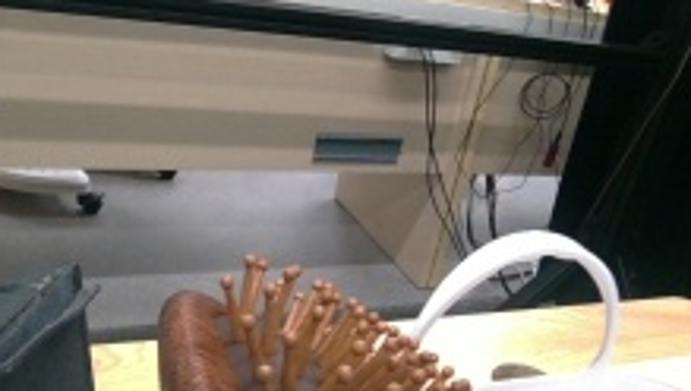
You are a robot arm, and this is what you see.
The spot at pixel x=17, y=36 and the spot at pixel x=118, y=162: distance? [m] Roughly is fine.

It's about 0.29 meters.

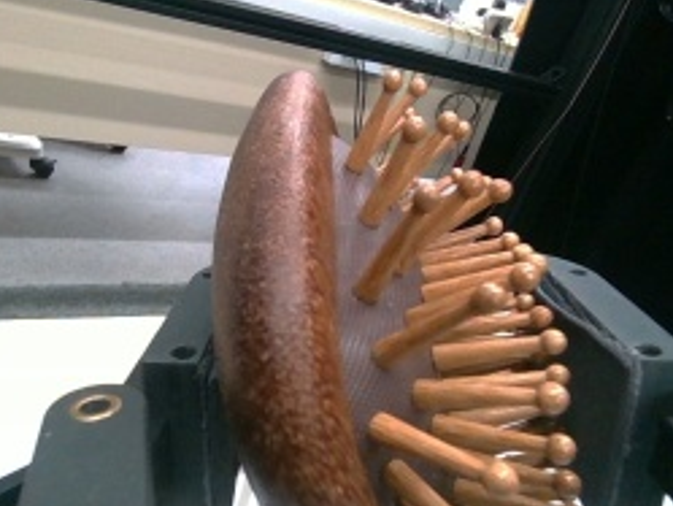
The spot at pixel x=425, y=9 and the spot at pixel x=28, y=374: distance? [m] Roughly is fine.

It's about 1.47 meters.

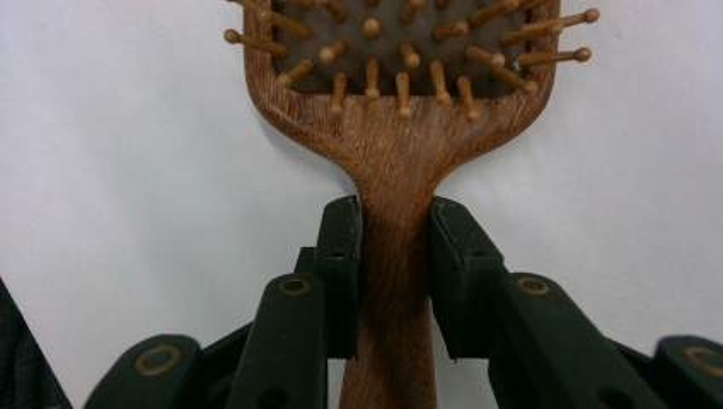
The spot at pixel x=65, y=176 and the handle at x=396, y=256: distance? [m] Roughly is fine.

It's about 0.10 meters.

